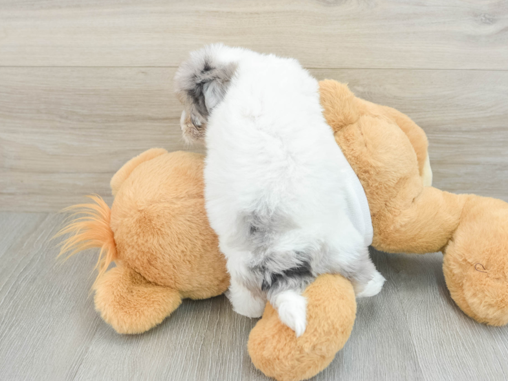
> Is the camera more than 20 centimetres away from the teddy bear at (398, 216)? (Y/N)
Y
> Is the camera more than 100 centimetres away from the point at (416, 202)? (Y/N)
N
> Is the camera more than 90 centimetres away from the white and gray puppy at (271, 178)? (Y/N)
N
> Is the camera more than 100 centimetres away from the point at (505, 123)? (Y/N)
N
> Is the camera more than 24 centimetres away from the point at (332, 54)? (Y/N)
Y
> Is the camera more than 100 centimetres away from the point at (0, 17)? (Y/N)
N
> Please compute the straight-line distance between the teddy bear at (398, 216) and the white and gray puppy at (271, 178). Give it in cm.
15.0
